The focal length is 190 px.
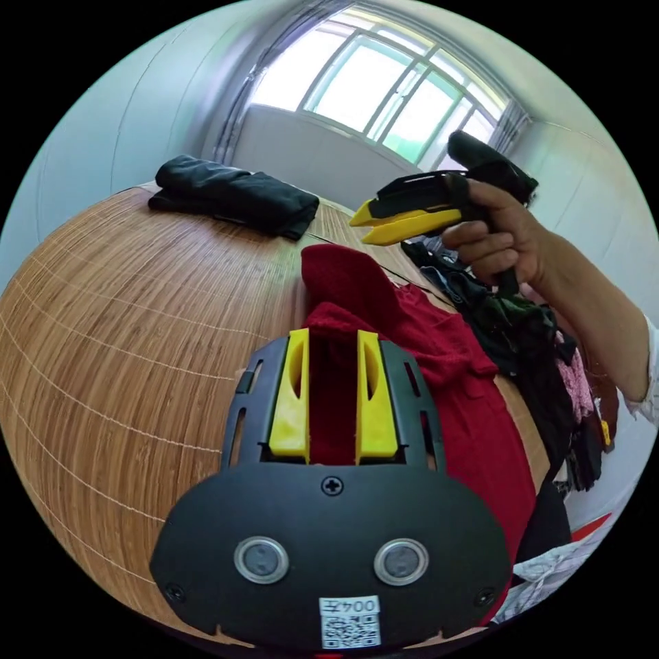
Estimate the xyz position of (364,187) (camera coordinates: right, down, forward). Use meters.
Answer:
(0.281, -1.387, 1.504)

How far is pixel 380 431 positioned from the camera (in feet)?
0.221

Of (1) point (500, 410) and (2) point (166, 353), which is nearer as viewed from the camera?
(2) point (166, 353)

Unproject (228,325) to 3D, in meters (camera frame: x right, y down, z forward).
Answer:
(-0.121, -0.012, 0.203)

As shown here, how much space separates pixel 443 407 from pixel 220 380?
11.62 inches

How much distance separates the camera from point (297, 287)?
1.007 feet

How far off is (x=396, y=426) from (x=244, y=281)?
10.70 inches

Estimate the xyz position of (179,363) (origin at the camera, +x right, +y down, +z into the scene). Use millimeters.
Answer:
(-147, 27, 148)

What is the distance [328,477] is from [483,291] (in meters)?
0.987

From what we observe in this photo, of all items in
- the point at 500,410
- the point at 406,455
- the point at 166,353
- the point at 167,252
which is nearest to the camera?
the point at 406,455

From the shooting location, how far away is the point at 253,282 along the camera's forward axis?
267mm

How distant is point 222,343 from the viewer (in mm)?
185

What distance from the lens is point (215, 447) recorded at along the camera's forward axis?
12.1 centimetres

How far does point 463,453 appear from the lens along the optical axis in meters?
0.210

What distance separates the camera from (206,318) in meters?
0.193

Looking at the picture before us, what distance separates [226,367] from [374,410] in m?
0.155

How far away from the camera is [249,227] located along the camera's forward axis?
1.230 ft

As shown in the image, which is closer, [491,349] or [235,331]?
[235,331]

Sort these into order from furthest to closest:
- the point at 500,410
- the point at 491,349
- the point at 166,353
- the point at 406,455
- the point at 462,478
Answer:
the point at 491,349, the point at 500,410, the point at 462,478, the point at 166,353, the point at 406,455

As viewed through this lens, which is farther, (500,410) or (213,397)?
(500,410)

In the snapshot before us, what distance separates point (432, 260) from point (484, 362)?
0.615 meters

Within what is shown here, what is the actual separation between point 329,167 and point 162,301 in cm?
188.5

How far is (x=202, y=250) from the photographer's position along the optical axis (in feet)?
0.859
